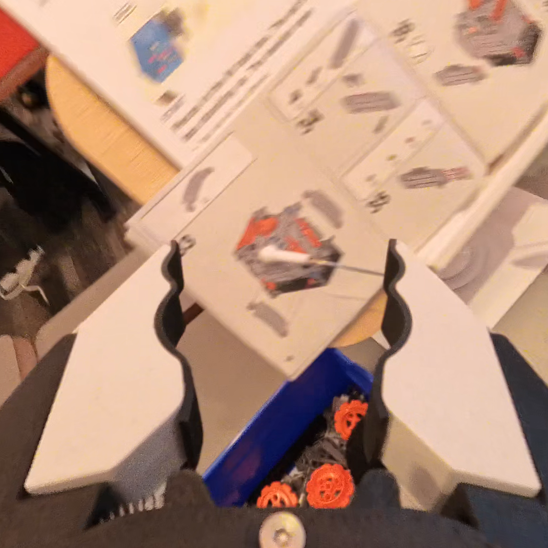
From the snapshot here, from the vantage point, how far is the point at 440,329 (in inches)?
3.45

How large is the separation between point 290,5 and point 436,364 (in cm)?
21.1

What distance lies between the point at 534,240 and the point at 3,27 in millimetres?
1552

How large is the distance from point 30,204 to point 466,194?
2261 millimetres

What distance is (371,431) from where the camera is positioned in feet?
0.248

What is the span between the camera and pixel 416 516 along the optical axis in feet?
0.164

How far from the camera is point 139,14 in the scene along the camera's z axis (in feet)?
0.631

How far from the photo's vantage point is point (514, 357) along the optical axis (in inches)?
3.15

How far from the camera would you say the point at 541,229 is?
0.366 m

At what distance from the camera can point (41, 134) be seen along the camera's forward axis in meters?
2.524

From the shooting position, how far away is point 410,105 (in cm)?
20.6

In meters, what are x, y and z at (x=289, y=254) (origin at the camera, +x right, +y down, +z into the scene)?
(0.009, -0.010, 0.200)

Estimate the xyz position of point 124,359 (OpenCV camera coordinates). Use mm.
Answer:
(-33, 19, 82)

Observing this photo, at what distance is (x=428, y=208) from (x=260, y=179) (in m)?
0.099

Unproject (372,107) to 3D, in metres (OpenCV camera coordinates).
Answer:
(0.054, -0.091, 0.202)

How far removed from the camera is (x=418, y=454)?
63 millimetres
